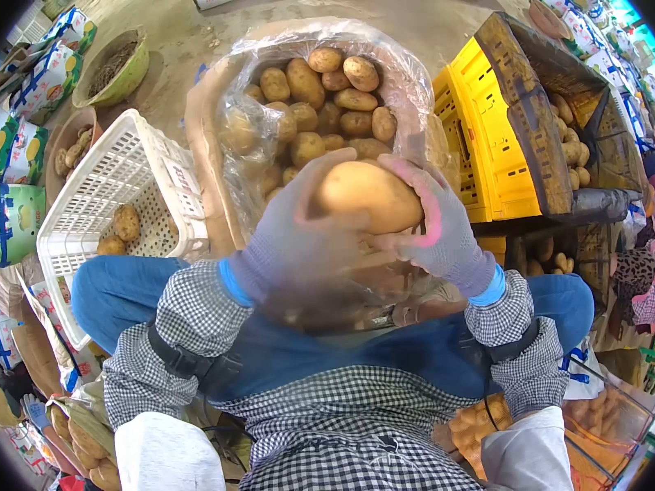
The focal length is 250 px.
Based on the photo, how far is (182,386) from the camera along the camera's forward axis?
205mm

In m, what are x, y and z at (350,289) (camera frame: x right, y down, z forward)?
(0.036, 0.070, 0.394)

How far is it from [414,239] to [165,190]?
393mm

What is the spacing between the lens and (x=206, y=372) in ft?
0.785

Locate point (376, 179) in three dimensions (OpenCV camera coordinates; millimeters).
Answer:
(44, -60, 218)

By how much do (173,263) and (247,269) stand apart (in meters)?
0.166

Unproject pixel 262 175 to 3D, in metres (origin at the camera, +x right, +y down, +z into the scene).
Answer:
(-0.123, -0.133, 0.451)

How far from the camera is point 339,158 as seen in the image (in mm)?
228

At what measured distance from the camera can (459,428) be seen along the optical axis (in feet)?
1.961

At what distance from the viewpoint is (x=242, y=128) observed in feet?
1.346

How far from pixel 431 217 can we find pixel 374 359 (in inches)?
10.34

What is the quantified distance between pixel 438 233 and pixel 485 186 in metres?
0.360

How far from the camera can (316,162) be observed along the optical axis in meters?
0.225

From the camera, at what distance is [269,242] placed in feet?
0.718

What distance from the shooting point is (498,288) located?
0.228 metres

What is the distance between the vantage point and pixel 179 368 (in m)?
0.203

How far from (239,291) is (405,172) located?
186 millimetres
